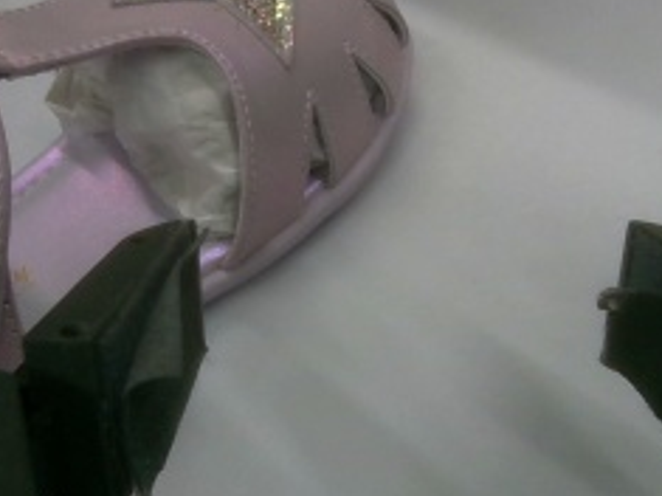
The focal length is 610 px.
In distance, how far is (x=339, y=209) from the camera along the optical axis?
14.9cm

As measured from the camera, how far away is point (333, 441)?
0.12 m

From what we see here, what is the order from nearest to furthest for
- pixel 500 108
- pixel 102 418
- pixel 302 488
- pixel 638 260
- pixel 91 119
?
pixel 102 418 < pixel 638 260 < pixel 302 488 < pixel 91 119 < pixel 500 108

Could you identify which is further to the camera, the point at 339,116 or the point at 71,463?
the point at 339,116

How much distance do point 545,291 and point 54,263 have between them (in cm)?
10.5

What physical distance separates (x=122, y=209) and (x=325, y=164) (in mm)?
44

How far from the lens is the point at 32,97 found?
173mm

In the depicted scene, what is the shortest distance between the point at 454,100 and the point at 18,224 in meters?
0.11

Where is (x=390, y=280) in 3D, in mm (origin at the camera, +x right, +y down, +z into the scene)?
(13, 7, 138)

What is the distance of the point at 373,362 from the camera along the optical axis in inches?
5.04

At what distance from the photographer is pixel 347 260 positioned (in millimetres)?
141

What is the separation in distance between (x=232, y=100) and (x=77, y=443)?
0.07m

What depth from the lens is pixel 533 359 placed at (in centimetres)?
12.7

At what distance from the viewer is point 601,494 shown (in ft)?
0.37

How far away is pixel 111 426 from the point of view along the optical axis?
65 millimetres

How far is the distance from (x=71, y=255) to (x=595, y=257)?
0.377 ft

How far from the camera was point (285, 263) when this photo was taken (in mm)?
141

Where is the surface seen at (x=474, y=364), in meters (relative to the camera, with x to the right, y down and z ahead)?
(0.030, 0.024, 0.127)

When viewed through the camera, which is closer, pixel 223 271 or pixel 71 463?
pixel 71 463

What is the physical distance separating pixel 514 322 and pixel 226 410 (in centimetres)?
6.2

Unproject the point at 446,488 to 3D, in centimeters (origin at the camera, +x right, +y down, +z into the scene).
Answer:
(2.1, 4.4, 11.4)

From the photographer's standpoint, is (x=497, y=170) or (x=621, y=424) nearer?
(x=621, y=424)

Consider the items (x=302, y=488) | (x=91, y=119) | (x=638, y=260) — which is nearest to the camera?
(x=638, y=260)
